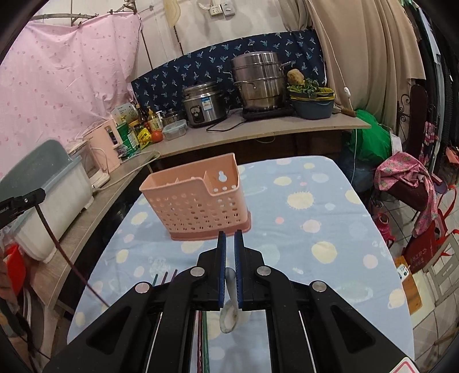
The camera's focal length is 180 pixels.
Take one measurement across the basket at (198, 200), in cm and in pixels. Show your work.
Physical size ≈ 15.7 cm
Edges: (185, 164), (204, 239)
Size in the image = √((204 - 185)² + (239 - 164)²) = 77 px
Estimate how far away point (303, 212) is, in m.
0.347
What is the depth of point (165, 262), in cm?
33.2
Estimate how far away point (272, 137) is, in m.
0.791
